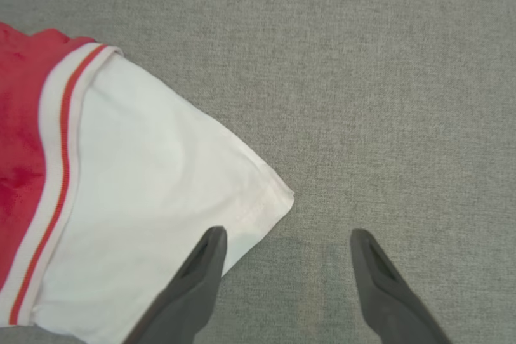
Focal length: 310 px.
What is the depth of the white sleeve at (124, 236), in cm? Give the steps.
Actual span ~ 12.9 cm
Edge pixels: (56, 332), (210, 117)
Span in pixels = sqrt((210 - 56)**2 + (332 - 117)**2) = 264 px
Depth = focal length * actual span / span in pixels = 310 * 12.9 / 264 = 15.1 cm
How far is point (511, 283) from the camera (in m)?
0.167
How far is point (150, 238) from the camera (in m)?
0.153
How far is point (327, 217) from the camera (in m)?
0.162
